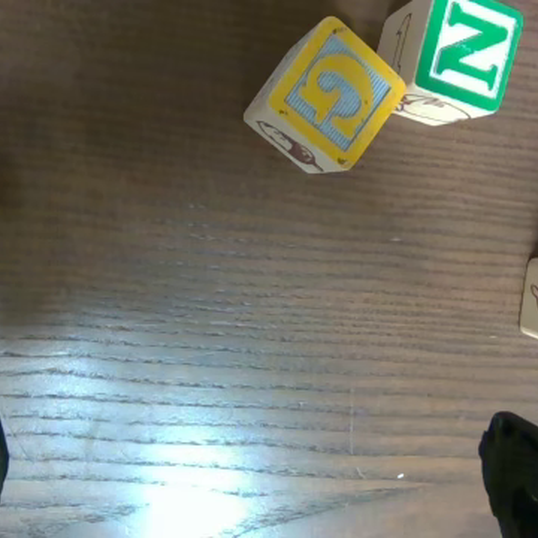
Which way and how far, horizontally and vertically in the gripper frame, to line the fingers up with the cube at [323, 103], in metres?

0.023m right / 0.055m up

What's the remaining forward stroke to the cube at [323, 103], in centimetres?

6.5cm

